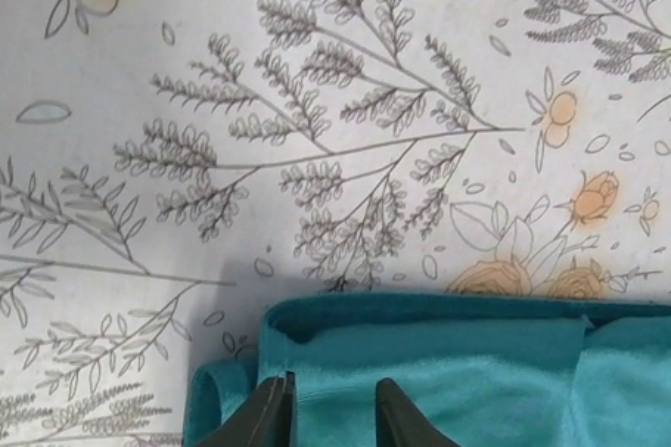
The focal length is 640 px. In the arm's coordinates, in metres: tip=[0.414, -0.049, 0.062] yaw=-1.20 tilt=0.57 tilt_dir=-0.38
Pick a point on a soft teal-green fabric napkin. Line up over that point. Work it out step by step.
Soft teal-green fabric napkin: pixel (569, 387)
Spot straight below the gripper: (271, 306)
Gap right in the image: about 0.102 m
Gap up in the image: about -0.043 m
Image right, in the arm's axes = (cos(yaw), sin(yaw)) = (cos(-1.20), sin(-1.20)) = (0.362, -0.932)
Image up, in the arm's axes = (-sin(yaw), cos(yaw)) = (0.932, 0.362)
Move = gap right * image right + gap up * image up = 0.102 * (0.362, -0.932) + (-0.043) * (0.932, 0.362) = (-0.003, -0.111) m
New position = tip + move = (0.414, -0.049) + (-0.003, -0.111) = (0.411, -0.160) m
Distance to move = sqrt((-0.003)^2 + (-0.111)^2) = 0.111 m
Lined up before the move (within 0.02 m)? 0.111 >= 0.02, so no
